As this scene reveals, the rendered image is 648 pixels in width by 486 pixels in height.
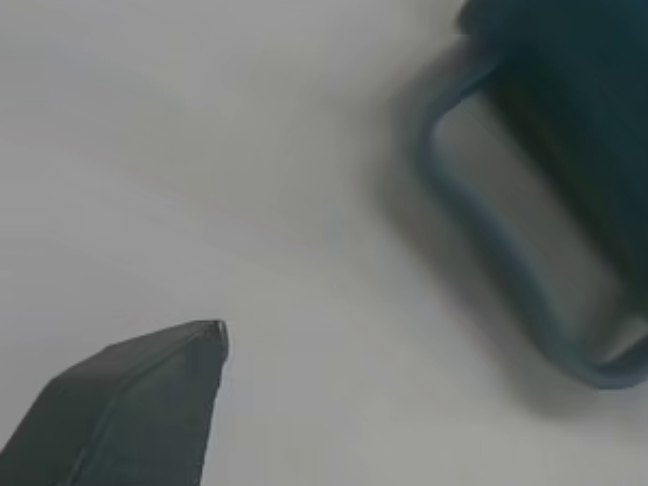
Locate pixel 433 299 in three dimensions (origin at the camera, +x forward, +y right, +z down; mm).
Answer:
(178, 23, 12)

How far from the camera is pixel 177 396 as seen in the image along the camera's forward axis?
88 millimetres

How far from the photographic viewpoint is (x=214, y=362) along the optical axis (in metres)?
0.101

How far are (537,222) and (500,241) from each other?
0.011 metres

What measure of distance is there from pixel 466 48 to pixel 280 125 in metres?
0.045

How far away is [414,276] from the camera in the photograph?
0.585 feet

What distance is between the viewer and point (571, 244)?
184 millimetres

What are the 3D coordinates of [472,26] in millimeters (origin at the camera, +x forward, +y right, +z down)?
(179, 31, -46)

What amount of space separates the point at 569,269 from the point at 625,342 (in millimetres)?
20

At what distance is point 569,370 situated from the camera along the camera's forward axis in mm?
174

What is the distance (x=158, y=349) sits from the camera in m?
0.088

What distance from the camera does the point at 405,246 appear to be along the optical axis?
17.9cm

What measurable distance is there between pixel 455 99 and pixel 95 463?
129mm

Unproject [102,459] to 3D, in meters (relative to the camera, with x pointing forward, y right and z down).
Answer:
(0.069, -0.017, 0.017)

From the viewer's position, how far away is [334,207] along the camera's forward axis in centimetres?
17.8

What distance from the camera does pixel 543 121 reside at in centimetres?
17.7
